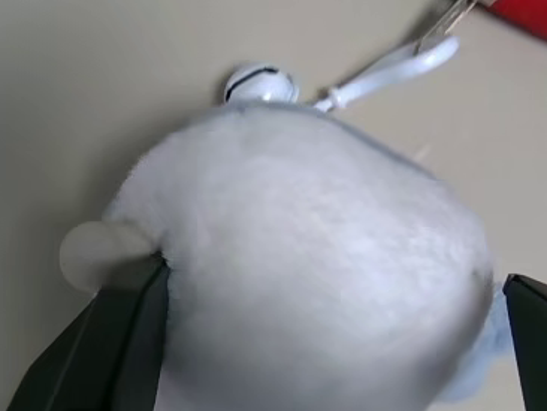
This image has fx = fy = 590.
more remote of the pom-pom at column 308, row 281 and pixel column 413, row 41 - Pixel column 413, row 41.
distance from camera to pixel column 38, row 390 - 0.079m.
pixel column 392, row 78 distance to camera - 0.194m.
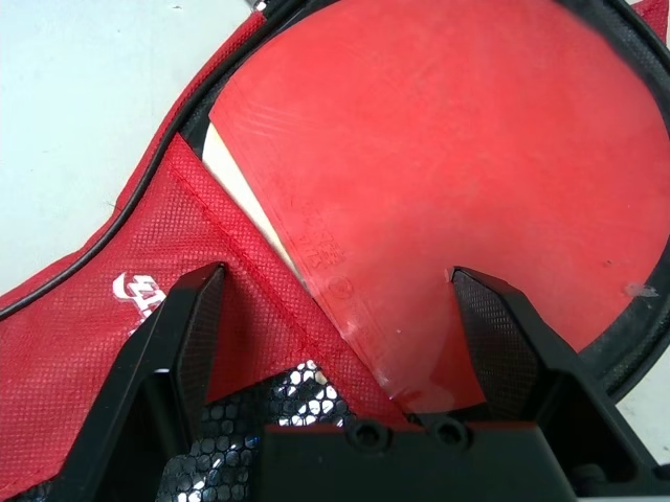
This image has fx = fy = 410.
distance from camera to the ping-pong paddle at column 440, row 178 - 0.138m.
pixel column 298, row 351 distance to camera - 0.128m.
